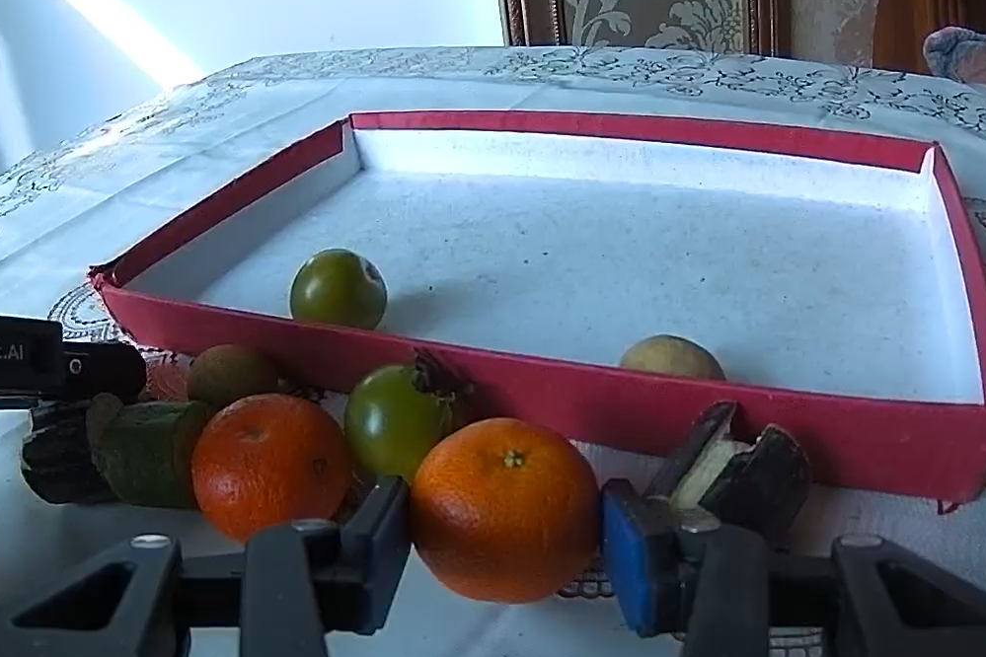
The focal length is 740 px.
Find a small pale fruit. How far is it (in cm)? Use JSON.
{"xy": [671, 358], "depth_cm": 19.5}
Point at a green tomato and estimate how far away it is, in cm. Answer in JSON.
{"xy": [339, 289], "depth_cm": 25.0}
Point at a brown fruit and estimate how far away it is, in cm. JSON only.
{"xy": [232, 373], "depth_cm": 22.5}
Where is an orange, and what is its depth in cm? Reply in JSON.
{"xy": [506, 524], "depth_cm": 12.7}
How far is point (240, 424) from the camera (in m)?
0.180
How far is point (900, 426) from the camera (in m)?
0.159
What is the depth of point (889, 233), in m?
0.288
